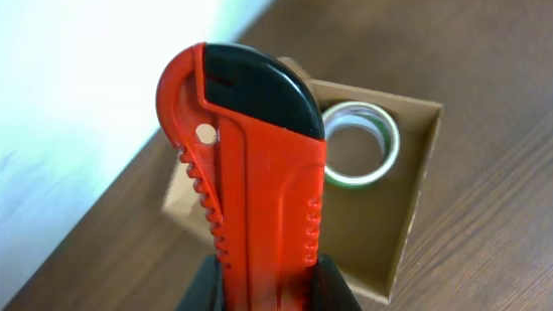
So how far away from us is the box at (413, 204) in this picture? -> I'd estimate 0.378 m.
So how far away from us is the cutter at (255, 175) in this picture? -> I'd estimate 0.074 m.
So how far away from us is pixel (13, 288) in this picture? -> I'd estimate 0.525 m.
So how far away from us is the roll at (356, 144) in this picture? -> I'd estimate 0.426 m.
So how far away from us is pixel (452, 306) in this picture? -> I'd estimate 0.361 m.
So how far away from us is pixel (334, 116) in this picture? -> I'd estimate 0.364 m.
